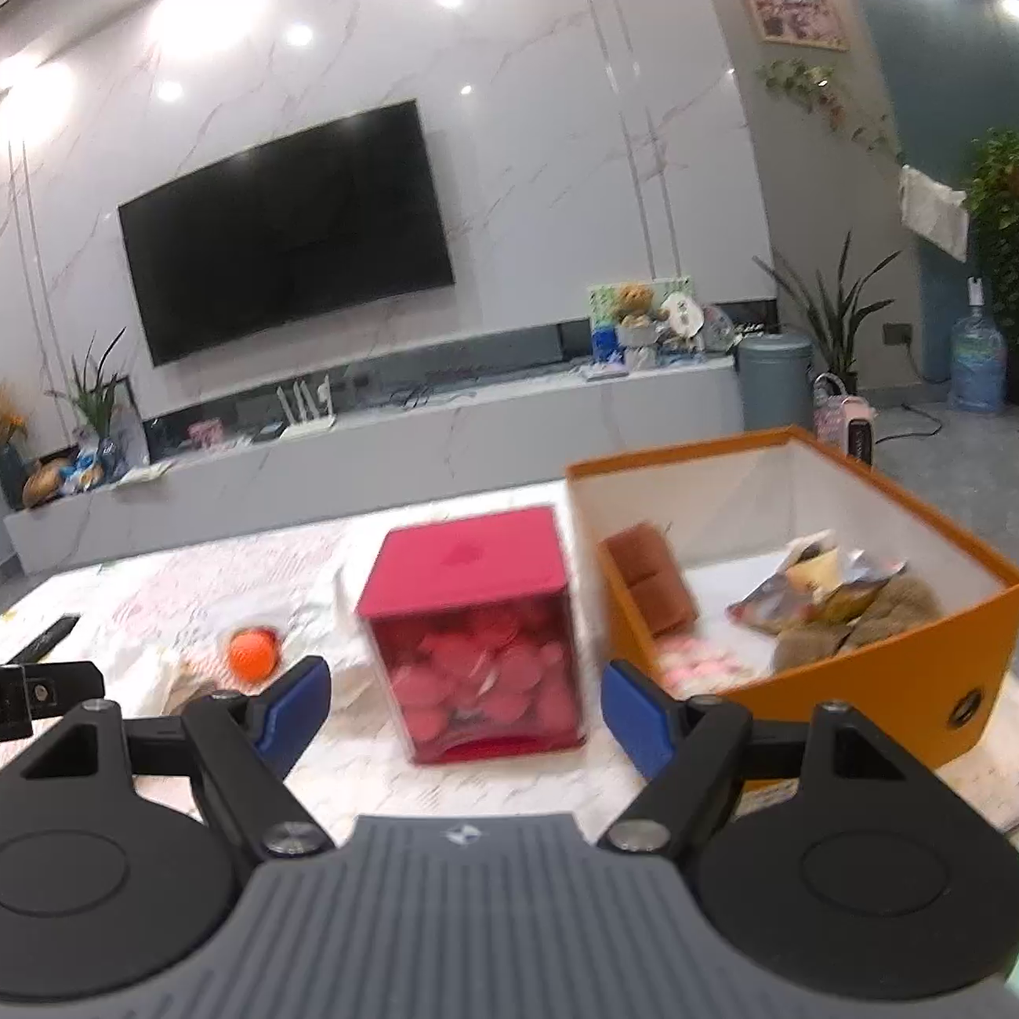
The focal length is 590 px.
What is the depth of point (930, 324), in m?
1.792
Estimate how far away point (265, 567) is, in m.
0.684
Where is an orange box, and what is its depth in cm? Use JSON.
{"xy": [727, 500], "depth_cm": 46.8}
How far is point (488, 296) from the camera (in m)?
1.902
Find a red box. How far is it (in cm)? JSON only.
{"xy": [462, 607], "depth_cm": 30.1}
